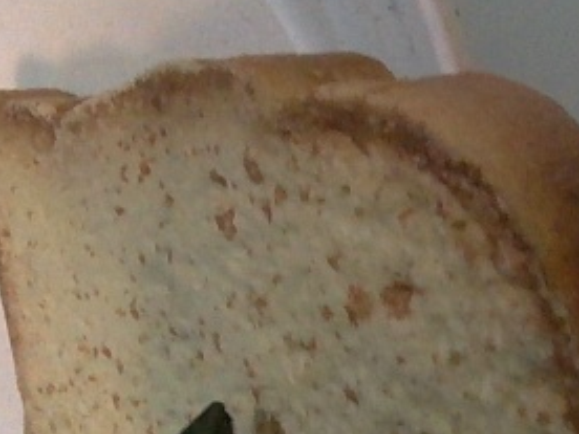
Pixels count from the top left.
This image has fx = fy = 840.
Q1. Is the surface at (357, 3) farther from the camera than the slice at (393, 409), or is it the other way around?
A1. surface at (357, 3)

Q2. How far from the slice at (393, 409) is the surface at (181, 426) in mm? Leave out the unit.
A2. 47

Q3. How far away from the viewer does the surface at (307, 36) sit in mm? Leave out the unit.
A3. 138

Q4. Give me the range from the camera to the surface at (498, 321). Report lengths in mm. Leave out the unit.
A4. 71

